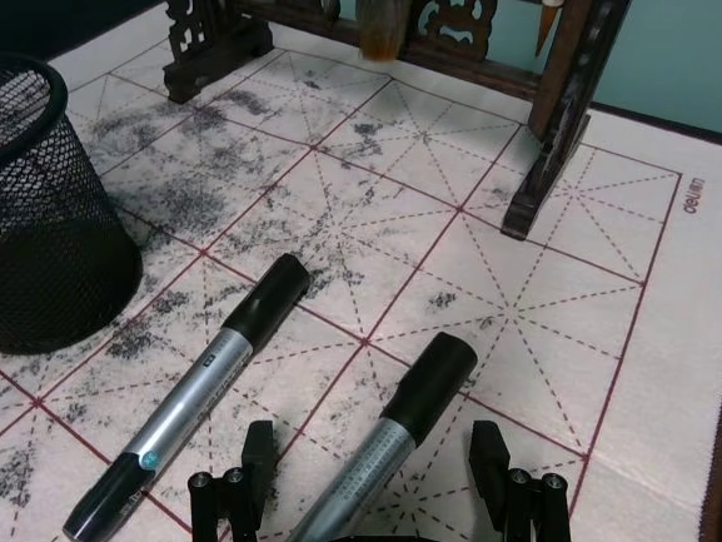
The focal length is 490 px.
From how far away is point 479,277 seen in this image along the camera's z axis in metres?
0.247

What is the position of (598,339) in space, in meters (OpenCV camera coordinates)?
(0.107, 0.031, 0.223)

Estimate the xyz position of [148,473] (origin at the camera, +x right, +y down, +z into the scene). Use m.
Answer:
(-0.077, 0.074, 0.175)

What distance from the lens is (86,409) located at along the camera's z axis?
0.656 ft

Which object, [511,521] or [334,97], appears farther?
[334,97]

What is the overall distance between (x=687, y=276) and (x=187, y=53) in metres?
0.331

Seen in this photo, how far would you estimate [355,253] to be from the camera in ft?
0.841

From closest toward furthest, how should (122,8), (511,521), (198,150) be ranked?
(511,521) → (198,150) → (122,8)

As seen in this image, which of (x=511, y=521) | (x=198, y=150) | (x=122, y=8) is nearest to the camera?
(x=511, y=521)

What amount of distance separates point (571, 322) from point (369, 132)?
174 millimetres

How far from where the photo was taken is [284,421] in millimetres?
198

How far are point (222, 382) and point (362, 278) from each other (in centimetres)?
8.5

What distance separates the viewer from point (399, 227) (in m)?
0.268

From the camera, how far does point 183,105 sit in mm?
342

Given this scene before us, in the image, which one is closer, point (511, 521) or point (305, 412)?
point (511, 521)

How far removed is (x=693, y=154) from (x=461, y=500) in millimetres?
267

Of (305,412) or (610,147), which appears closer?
(305,412)

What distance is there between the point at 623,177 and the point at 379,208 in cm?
14.9

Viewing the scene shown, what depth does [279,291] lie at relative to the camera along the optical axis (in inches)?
8.74

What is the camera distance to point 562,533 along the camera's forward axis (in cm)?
12.0

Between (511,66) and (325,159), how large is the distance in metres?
0.116

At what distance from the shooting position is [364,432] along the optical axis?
19.5cm

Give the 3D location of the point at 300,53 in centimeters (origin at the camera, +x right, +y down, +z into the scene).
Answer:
(-4.8, -17.2, 38.9)
